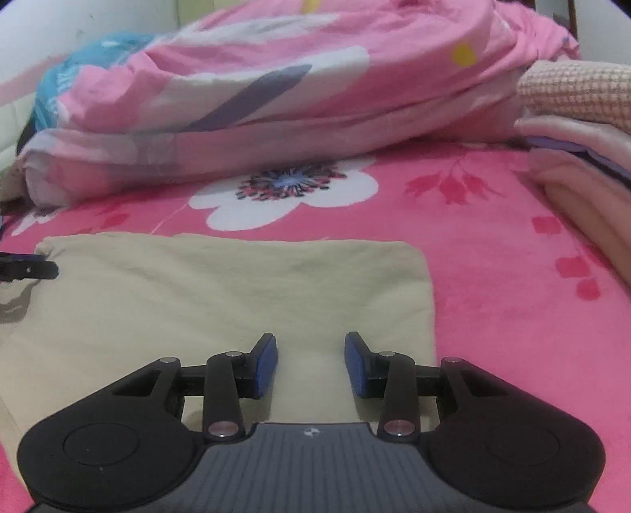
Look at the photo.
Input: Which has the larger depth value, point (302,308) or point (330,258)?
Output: That's point (330,258).
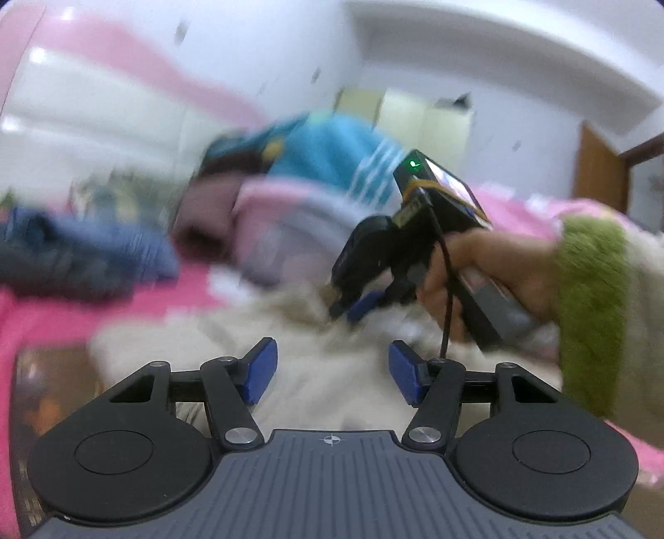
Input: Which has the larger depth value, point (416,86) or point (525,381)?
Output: That's point (416,86).
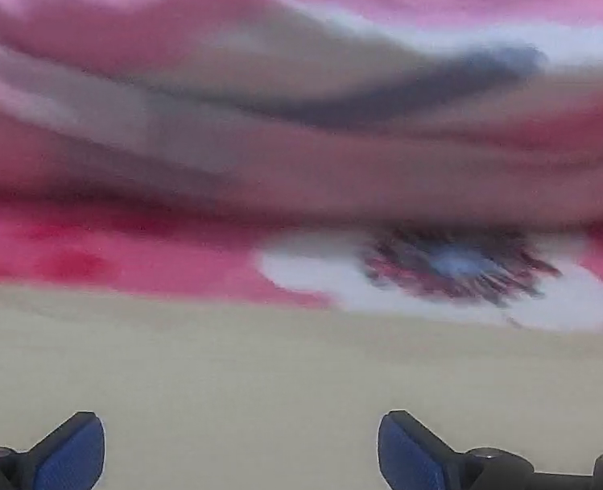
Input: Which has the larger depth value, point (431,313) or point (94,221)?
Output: That's point (94,221).
